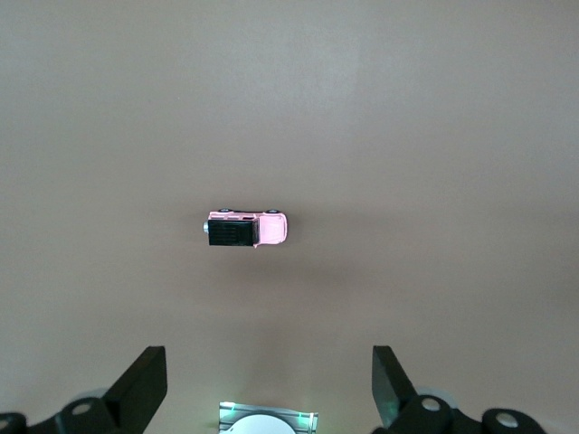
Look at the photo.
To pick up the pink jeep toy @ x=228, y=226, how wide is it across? 55mm
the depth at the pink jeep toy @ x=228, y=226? 543mm
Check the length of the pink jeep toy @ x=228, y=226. 130mm
